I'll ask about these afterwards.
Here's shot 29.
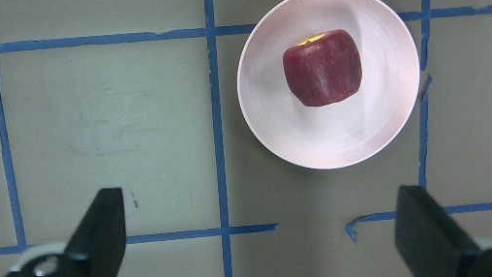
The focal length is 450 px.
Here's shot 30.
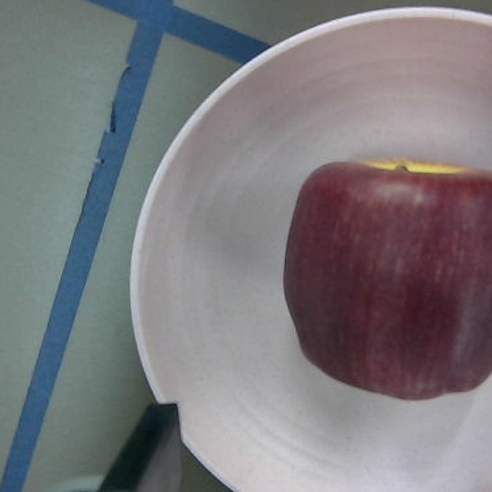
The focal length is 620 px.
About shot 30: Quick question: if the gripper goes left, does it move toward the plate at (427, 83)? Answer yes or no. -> no
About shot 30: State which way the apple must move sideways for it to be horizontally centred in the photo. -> left
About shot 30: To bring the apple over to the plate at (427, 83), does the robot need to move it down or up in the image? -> up
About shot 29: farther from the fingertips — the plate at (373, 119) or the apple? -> plate
